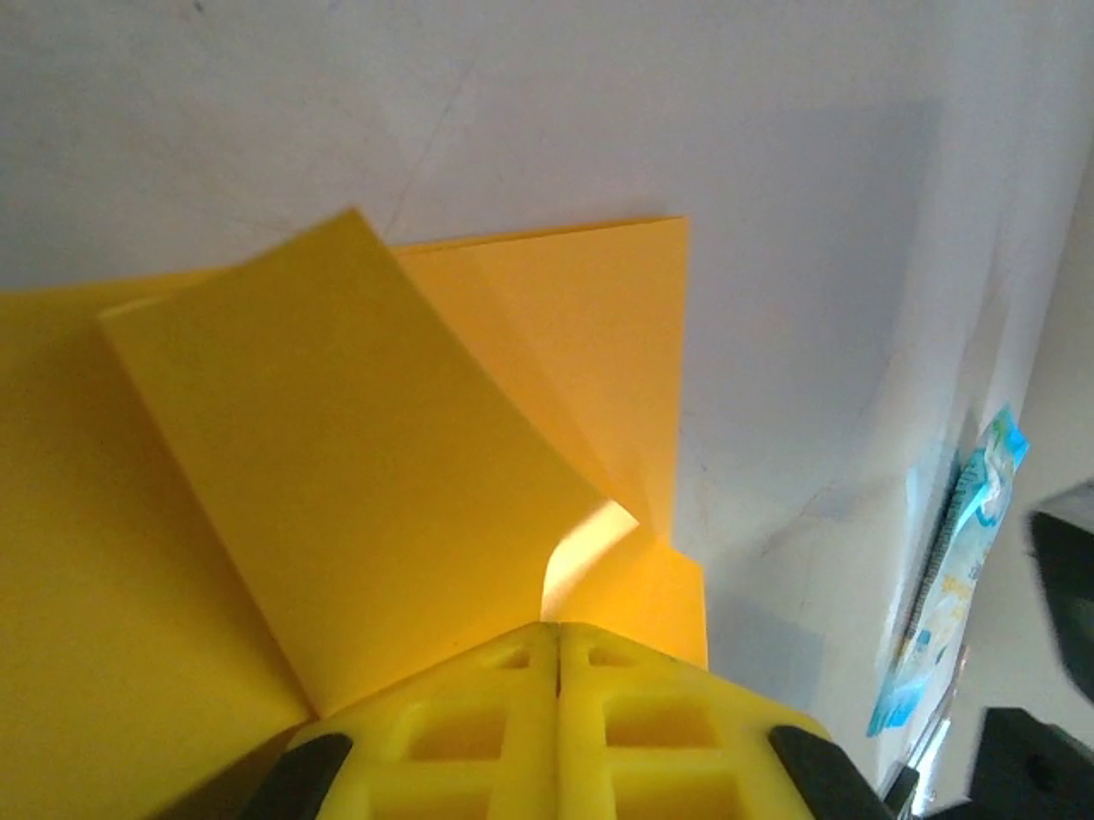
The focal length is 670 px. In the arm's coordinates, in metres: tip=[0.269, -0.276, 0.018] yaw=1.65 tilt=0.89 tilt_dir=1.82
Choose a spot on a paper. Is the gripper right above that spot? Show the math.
Paper: pixel (342, 496)
Going straight down, the gripper lands at: (541, 649)
Offset right in the image ≈ -0.029 m
Offset up in the image ≈ 0.034 m
Image right, in the arm's axes = (cos(yaw), sin(yaw)) = (cos(1.65), sin(1.65)) = (-0.079, 0.997)
Image up, in the arm's axes = (-sin(yaw), cos(yaw)) = (-0.997, -0.079)
Move = offset right · image right + offset up · image up = -0.029 · (-0.079, 0.997) + 0.034 · (-0.997, -0.079) = (-0.032, -0.032) m
New position = tip + move = (0.269, -0.276) + (-0.032, -0.032) = (0.237, -0.308) m
Distance to move = √((-0.032)² + (-0.032)²) = 0.045 m
Lined up (within 0.02 m)? 0.045 ≥ 0.02, so no
